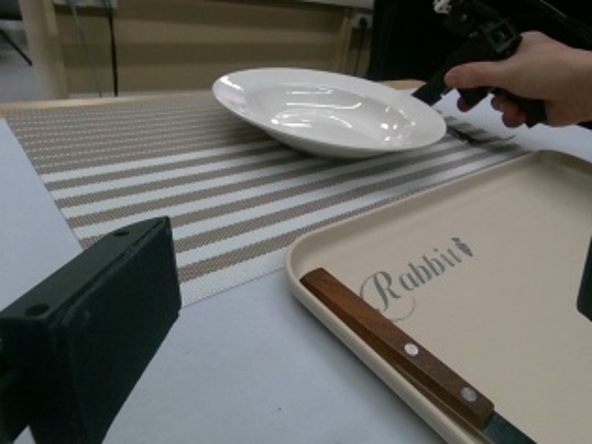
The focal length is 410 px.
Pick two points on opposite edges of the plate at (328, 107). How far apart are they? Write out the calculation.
Real size ≈ 19.6 cm
Opposite edges: (214, 96), (444, 132)
Size in the image = √((444 - 214)² + (132 - 96)²) = 233 px
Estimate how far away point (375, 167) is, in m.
0.353
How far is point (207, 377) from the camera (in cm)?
15.7
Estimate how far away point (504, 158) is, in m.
0.434
